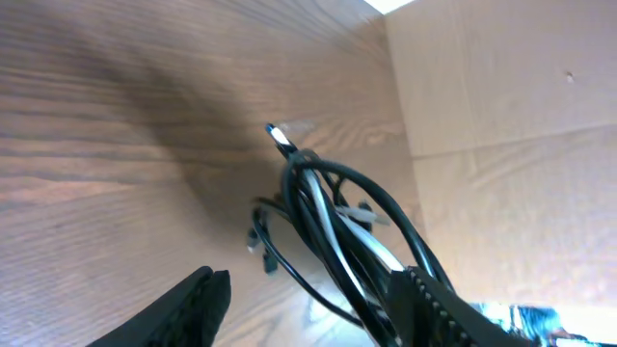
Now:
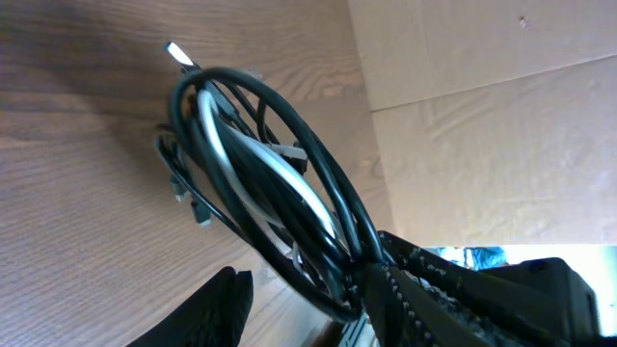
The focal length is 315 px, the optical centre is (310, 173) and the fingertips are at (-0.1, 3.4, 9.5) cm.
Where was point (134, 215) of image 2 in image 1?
[201, 253]
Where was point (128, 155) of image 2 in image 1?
[197, 199]
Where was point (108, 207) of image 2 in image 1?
[181, 245]
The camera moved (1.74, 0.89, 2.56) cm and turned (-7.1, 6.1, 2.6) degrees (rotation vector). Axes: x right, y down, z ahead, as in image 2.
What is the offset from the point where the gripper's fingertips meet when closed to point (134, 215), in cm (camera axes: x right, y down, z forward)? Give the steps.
In image 1: (201, 253)
Lens distortion: small
Corrected for the turn = (201, 253) rotated by (7.1, -6.1, -2.6) degrees = (168, 221)
Shift in x = 168 − 134 = 34 px
Pixels from centre = 168 − 310 = -142 px
Depth = (focal length × move right − pixels from centre × move ahead) / shift = (315 × 1.74 − (-142) × 2.56) / 34 = (548.1 − (-363.52)) / 34 = 911.62 / 34 = 26.8 cm
Right of the camera ≈ -15.2 cm
Down from the camera ≈ 3.6 cm
From the fingertips = (right, down, depth) − fingertips = (-15.2, 3.6, 26.8) − (-0.1, 3.4, 9.5) = (-15.1, 0.2, 17.3) cm
Between the fingers? no
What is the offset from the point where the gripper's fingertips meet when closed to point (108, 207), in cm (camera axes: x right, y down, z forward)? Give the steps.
In image 1: (181, 245)
Lens distortion: small
Corrected for the turn = (181, 245) rotated by (7.1, -6.1, -2.6) degrees = (146, 214)
Shift in x = 146 − 108 = 38 px
Pixels from centre = 146 − 310 = -164 px
Depth = (focal length × move right − pixels from centre × move ahead) / shift = (315 × 1.74 − (-164) × 2.56) / 38 = (548.1 − (-419.84)) / 38 = 967.94 / 38 = 25.5 cm
Right of the camera ≈ -16.6 cm
Down from the camera ≈ 2.8 cm
From the fingertips = (right, down, depth) − fingertips = (-16.6, 2.8, 25.5) − (-0.1, 3.4, 9.5) = (-16.5, -0.6, 16.0) cm
Between the fingers? no
